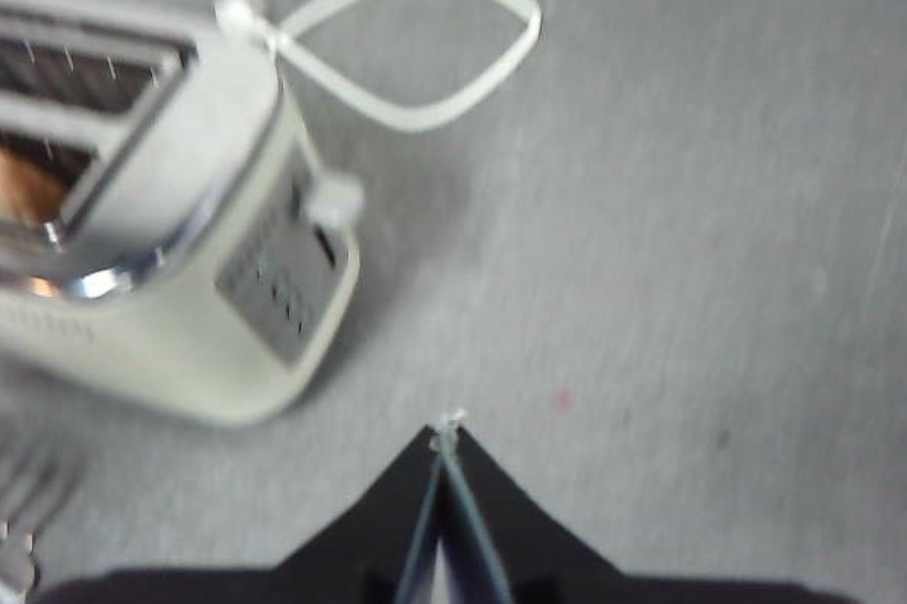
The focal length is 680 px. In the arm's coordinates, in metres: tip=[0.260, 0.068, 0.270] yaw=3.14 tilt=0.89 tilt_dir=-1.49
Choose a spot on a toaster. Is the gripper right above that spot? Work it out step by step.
Toaster: pixel (157, 248)
Going straight down, the gripper lands at: (493, 602)
Gap right in the picture ≈ -0.119 m
Gap up in the picture ≈ 0.104 m
Picture right, in the arm's axes = (cos(yaw), sin(yaw)) = (cos(3.14), sin(3.14)) = (-1.000, 0.002)
Picture up, in the arm's axes = (-sin(yaw), cos(yaw)) = (-0.002, -1.000)
Move = gap right × picture right + gap up × picture up = -0.119 × (-1.000, 0.002) + 0.104 × (-0.002, -1.000) = (0.119, -0.104) m
Goal = tip + move = (0.260, 0.068) + (0.119, -0.104) = (0.379, -0.036) m
Distance to move = √(0.119² + (-0.104)²) = 0.158 m
Lined up (within 0.02 m)? 0.158 ≥ 0.02, so no
